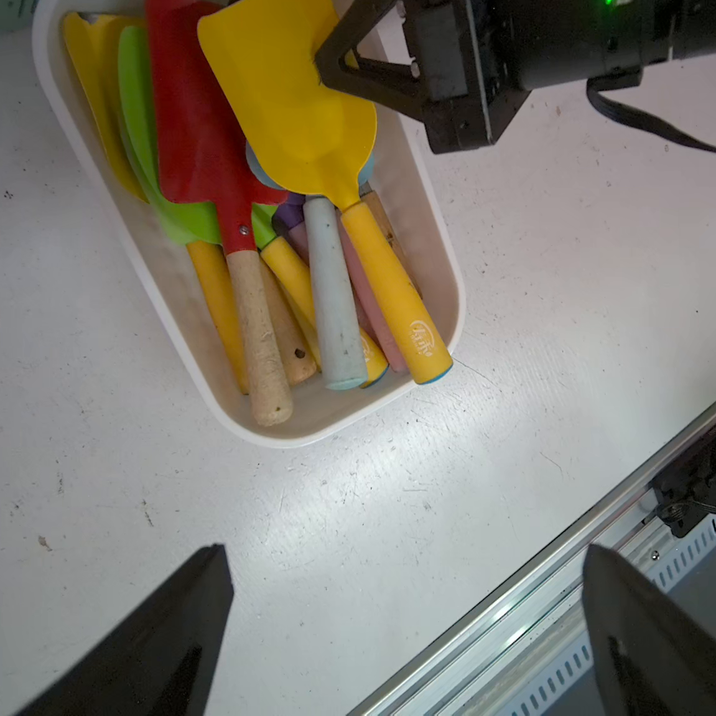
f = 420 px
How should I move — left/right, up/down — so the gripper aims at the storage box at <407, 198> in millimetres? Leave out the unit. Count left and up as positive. [-3, +40]
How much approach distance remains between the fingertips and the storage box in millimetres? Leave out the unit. 219
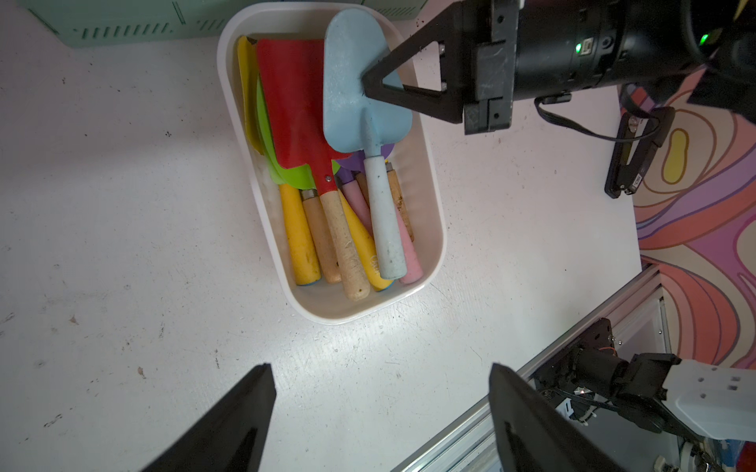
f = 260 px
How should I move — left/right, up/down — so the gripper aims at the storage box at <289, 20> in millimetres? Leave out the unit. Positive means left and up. [+70, +133]
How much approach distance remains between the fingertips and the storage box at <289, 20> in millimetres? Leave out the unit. 192
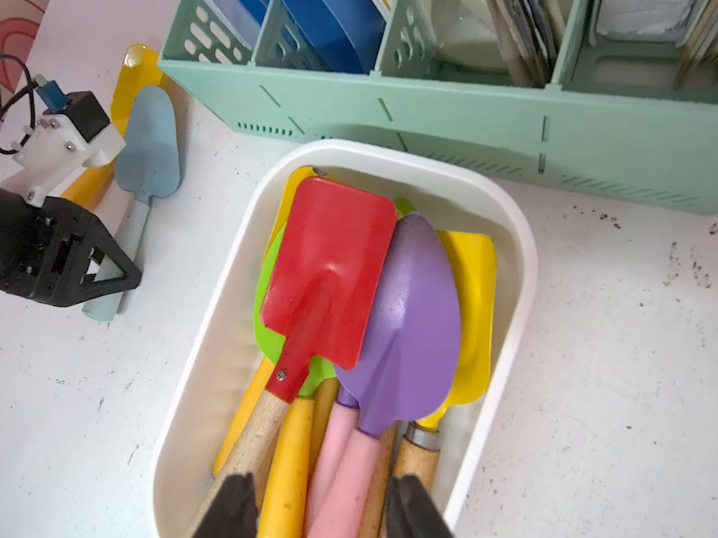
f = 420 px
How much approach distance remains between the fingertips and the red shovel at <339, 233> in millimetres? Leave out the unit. 156
